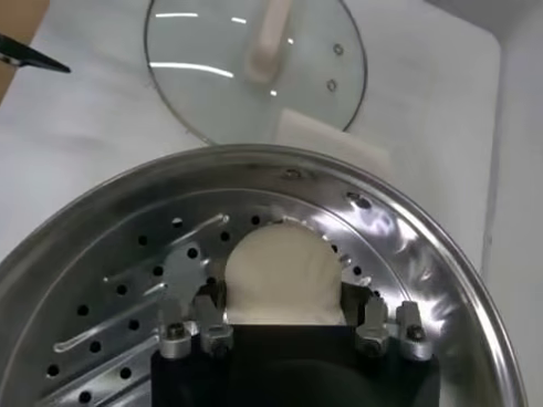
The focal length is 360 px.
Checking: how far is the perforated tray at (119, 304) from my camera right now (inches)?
9.5 in.
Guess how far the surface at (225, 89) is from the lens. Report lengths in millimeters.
425 mm.
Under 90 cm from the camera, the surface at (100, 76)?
Yes.
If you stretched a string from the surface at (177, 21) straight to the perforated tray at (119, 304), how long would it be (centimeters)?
33.9 cm.
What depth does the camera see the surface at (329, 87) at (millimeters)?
462 mm.
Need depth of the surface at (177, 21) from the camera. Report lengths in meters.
0.427 m.
